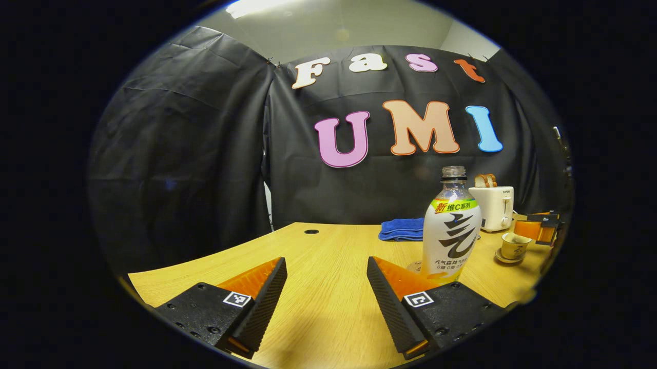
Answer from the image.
Looking through the camera, the spot at (328, 220) is about 0.86 metres away.
When the spot at (395, 161) and the spot at (412, 295) are compared by distance to the camera, the closer is the spot at (412, 295).
From where the picture was taken, the spot at (439, 138) is about 0.65 metres away.
The camera sees the spot at (393, 230) at a depth of 0.49 metres.
The camera sees the spot at (367, 156) at a depth of 0.79 metres.
